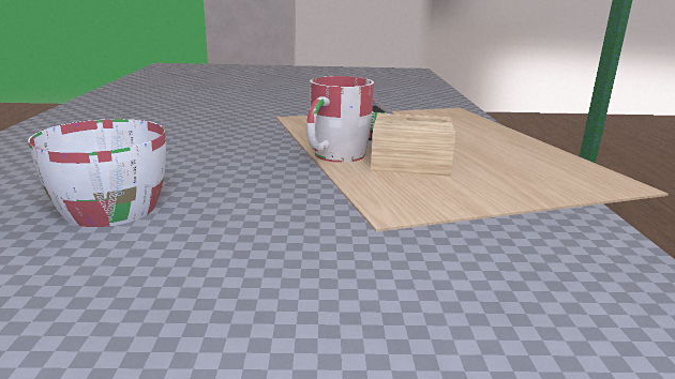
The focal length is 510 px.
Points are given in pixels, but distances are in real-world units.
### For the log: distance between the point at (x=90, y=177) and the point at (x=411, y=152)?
342 mm

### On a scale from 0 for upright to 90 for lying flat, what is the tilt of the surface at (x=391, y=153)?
0 deg

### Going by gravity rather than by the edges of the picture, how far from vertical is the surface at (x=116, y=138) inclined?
5 deg

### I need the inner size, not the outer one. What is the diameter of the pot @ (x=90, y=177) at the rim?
113 mm

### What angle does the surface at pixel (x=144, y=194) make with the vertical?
16 deg

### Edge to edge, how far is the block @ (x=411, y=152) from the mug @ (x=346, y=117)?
6 mm

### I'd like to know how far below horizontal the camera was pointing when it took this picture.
22 deg

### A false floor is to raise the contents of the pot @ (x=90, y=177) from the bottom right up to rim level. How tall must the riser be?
71 mm

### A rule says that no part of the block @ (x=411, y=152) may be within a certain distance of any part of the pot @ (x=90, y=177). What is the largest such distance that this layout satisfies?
231 mm

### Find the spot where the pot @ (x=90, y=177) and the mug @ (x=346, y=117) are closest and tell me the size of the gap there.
161 mm

